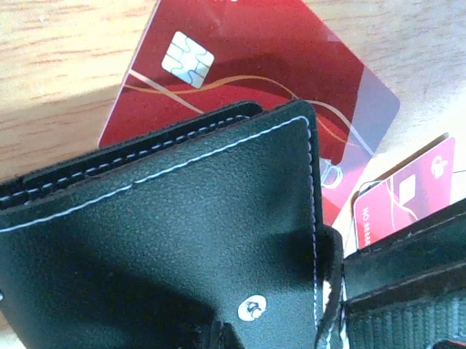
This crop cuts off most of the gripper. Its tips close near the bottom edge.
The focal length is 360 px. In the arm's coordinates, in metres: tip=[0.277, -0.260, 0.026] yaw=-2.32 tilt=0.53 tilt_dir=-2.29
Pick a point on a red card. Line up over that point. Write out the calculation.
Red card: at (208, 55)
Going straight down, the gripper lands at: (182, 307)
Error right in the image ≈ 0.007 m
Error up in the image ≈ 0.071 m
Image right, in the arm's axes = (cos(yaw), sin(yaw)) = (cos(-2.32), sin(-2.32)) = (-0.681, -0.732)
Image up, in the arm's axes = (-sin(yaw), cos(yaw)) = (0.732, -0.681)
Move = error right × image right + error up × image up = 0.007 × (-0.681, -0.732) + 0.071 × (0.732, -0.681) = (0.047, -0.053) m
New position = tip + move = (0.277, -0.260) + (0.047, -0.053) = (0.324, -0.313) m
Length of the move = √(0.047² + (-0.053)²) = 0.071 m
Lined up to begin with (within 0.02 m)? 0.071 ≥ 0.02, so no
